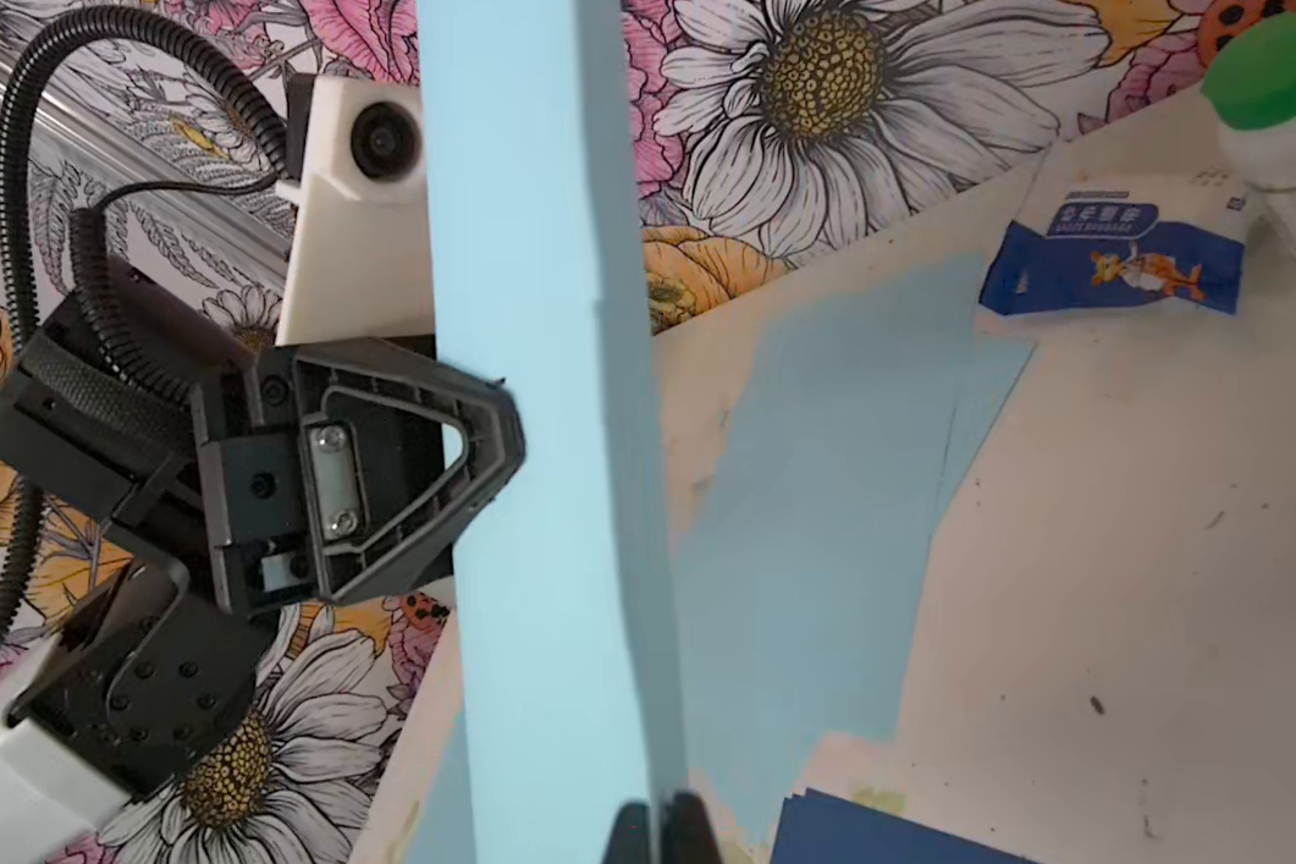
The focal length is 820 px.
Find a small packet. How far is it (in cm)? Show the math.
Position in the image: (1137, 238)
Endpoints: (1008, 227), (1243, 260)
Apparent size = sqrt((1243 - 1008)^2 + (260 - 227)^2) = 237 px
True size ≈ 12.2 cm
Depth = focal length * true size / apparent size = 820 * 12.2 / 237 = 42.2 cm
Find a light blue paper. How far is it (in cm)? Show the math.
Position in the image: (877, 385)
Endpoints: (726, 806), (918, 270)
Apparent size = sqrt((918 - 726)^2 + (806 - 270)^2) = 569 px
True size ≈ 34.5 cm
Depth = focal length * true size / apparent size = 820 * 34.5 / 569 = 49.7 cm
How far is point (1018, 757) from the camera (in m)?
0.36
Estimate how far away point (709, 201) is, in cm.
68.7
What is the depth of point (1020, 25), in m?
0.49
